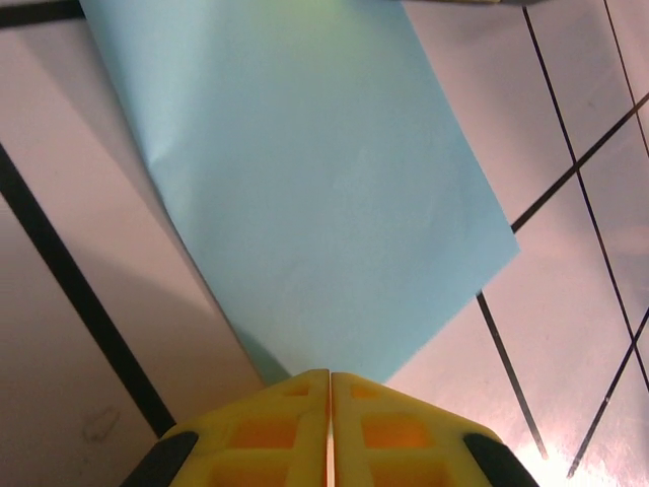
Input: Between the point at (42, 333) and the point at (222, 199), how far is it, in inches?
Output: Straight line: 1.6 in.
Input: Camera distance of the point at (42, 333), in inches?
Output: Looks like 2.7 in.
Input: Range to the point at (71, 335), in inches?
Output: Roughly 2.8 in from the viewpoint.
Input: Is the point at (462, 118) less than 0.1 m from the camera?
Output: No
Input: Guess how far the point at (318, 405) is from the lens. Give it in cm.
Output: I'd say 7.4 cm.
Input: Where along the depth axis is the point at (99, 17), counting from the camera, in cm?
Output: That's 7.7 cm.
